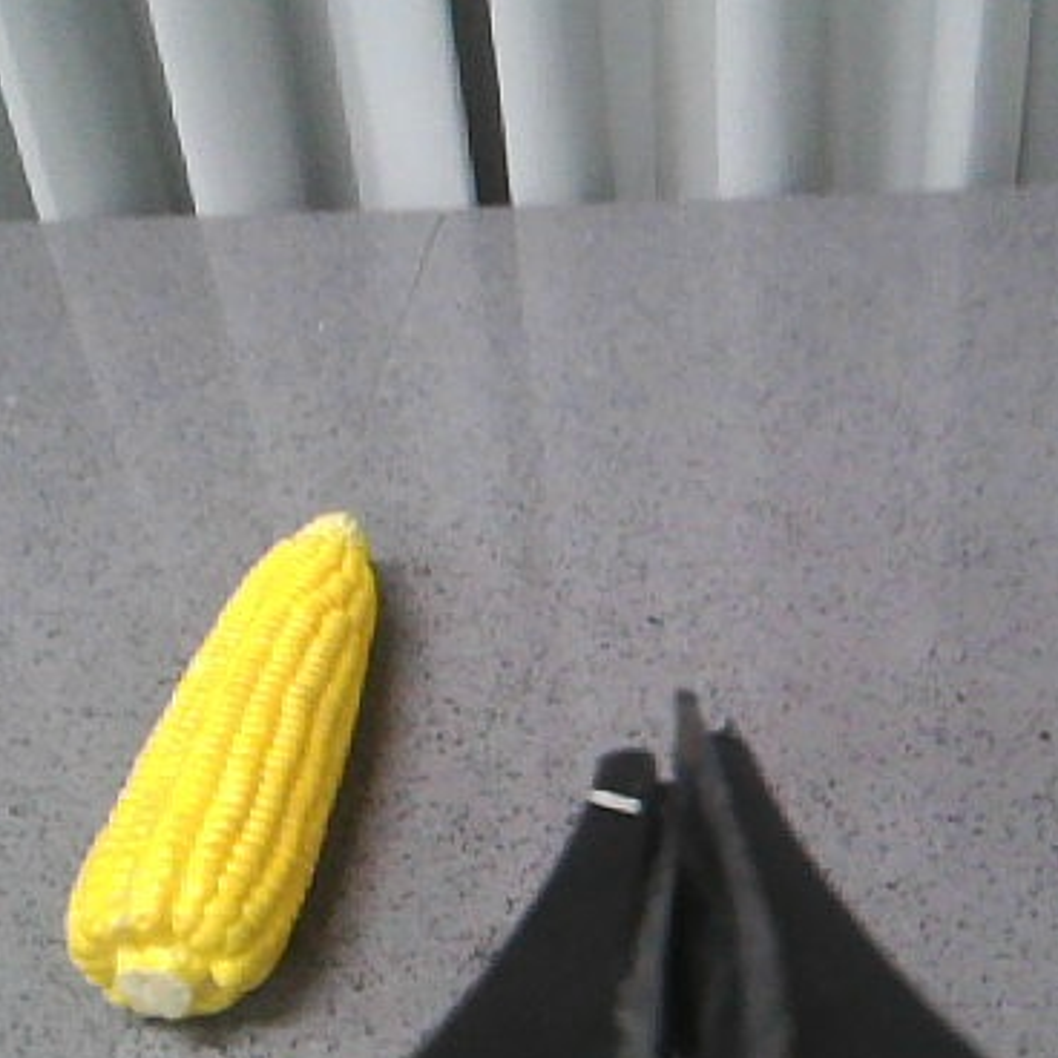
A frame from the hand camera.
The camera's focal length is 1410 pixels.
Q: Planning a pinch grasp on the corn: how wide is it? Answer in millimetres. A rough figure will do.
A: 48 mm
